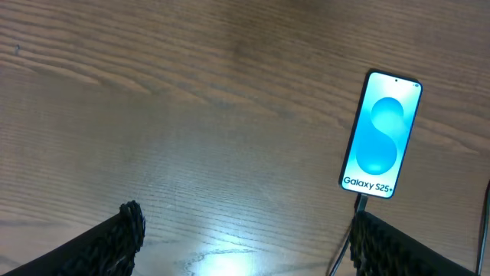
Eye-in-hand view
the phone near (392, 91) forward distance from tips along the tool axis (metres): 0.24
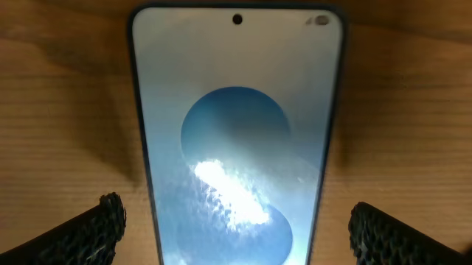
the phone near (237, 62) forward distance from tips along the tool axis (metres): 0.02
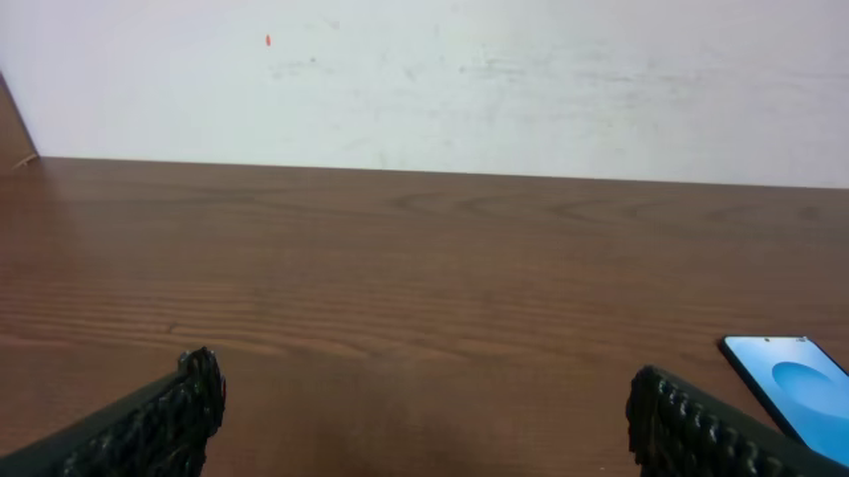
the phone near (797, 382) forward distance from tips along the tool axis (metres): 0.16
